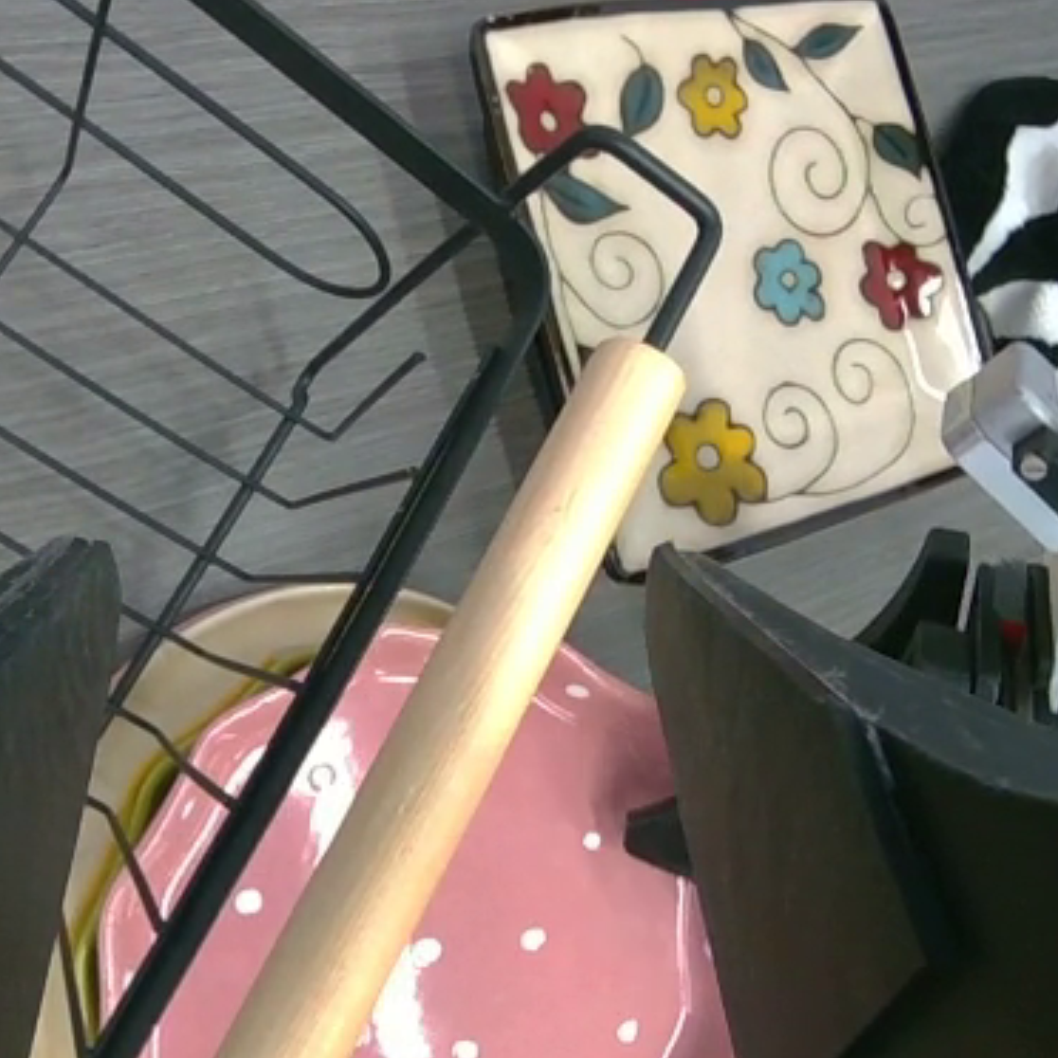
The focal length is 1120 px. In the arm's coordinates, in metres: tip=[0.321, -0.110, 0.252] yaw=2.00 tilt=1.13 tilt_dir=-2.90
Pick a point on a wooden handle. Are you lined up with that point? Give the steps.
Wooden handle: pixel (291, 1045)
Going straight down, the gripper lands at: (115, 627)
Error right in the image ≈ 0.000 m
Error up in the image ≈ -0.069 m
Image right, in the arm's axes = (cos(yaw), sin(yaw)) = (cos(2.00), sin(2.00)) = (-0.416, 0.909)
Image up, in the arm's axes = (-sin(yaw), cos(yaw)) = (-0.909, -0.416)
Move = error right × image right + error up × image up = 0.000 × (-0.416, 0.909) + (-0.069) × (-0.909, -0.416) = (0.063, 0.029) m
Goal = tip + move = (0.321, -0.110) + (0.063, 0.029) = (0.384, -0.081) m
Distance to move = √(0.063² + 0.029²) = 0.069 m
Lined up (within 0.02 m)? 0.069 ≥ 0.02, so no
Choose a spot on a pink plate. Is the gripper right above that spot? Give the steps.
Pink plate: pixel (556, 976)
Going straight down, the gripper lands at: (115, 627)
Error right in the image ≈ 0.126 m
Error up in the image ≈ -0.104 m
Image right, in the arm's axes = (cos(yaw), sin(yaw)) = (cos(2.00), sin(2.00)) = (-0.416, 0.909)
Image up, in the arm's axes = (-sin(yaw), cos(yaw)) = (-0.909, -0.416)
Move = error right × image right + error up × image up = 0.126 × (-0.416, 0.909) + (-0.104) × (-0.909, -0.416) = (0.042, 0.158) m
Goal = tip + move = (0.321, -0.110) + (0.042, 0.158) = (0.363, 0.048) m
Distance to move = √(0.042² + 0.158²) = 0.163 m
Lined up (within 0.02 m)? 0.163 ≥ 0.02, so no
